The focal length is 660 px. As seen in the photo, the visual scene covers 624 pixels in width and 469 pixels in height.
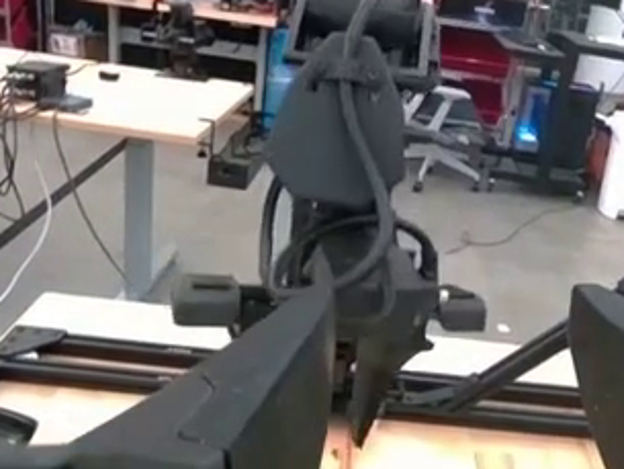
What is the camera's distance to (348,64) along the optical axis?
0.289 meters

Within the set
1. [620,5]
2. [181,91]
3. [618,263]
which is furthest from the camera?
[620,5]

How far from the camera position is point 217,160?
83.30 inches

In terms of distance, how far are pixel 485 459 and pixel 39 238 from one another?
257.0cm

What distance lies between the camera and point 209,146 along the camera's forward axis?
201.7cm

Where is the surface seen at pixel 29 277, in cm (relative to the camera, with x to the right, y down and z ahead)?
(-104.9, 15.7, 265.2)

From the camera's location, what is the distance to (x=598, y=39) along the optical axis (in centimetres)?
376.4

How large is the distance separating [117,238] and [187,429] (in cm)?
301.9

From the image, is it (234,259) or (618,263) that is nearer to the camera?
(234,259)

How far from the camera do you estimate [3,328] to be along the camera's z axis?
234.5 centimetres

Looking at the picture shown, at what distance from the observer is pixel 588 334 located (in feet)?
0.311

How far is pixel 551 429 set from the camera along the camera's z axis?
76.2 centimetres

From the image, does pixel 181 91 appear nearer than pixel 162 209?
Yes

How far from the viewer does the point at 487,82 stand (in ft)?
14.032

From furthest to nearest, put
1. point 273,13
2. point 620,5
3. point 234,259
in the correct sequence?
point 273,13, point 620,5, point 234,259

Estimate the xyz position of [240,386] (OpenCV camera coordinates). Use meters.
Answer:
(-0.007, 0.016, 0.073)

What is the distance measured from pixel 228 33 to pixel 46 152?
1492 millimetres

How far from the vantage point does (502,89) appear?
13.916ft

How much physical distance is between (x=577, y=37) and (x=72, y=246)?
2.959 m

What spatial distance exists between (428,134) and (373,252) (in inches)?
130.23

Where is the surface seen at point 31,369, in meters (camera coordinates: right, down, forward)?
(-0.306, 0.148, 0.784)

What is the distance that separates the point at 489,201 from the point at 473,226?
18.48 inches

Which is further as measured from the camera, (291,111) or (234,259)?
(234,259)
